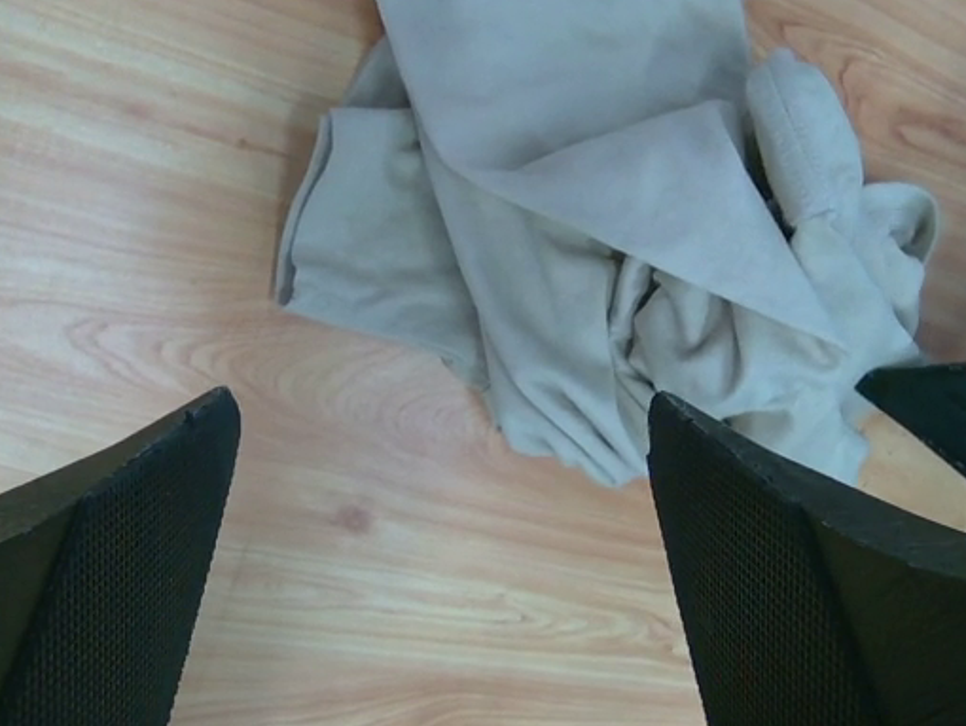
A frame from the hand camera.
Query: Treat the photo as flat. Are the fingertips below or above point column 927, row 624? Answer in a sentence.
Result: The fingertips appear above point column 927, row 624 in the photo.
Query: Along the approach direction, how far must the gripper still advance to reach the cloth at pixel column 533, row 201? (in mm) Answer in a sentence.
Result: The approach depth from the fingertips to the cloth at pixel column 533, row 201 is about 120 mm.
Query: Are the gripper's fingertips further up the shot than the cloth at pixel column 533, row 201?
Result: No.
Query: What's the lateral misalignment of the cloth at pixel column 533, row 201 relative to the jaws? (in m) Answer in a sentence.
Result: Taken left-right from the claw, the cloth at pixel column 533, row 201 is located 0.03 m to the right.
